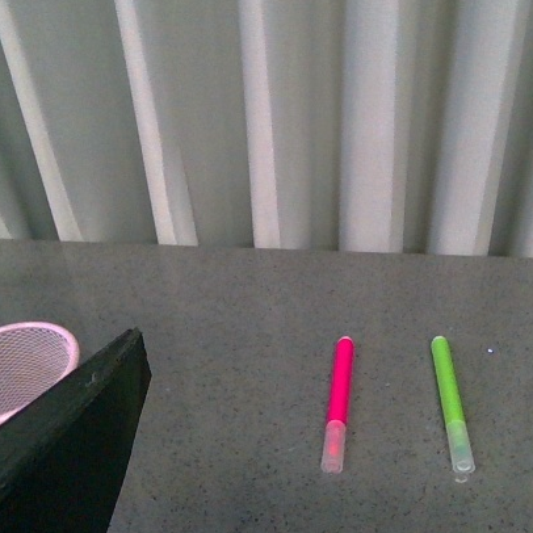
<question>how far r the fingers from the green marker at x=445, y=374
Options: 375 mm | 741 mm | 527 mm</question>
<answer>375 mm</answer>
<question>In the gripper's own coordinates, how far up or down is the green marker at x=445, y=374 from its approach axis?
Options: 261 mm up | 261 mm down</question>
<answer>261 mm down</answer>
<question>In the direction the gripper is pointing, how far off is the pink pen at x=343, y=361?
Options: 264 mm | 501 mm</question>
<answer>264 mm</answer>
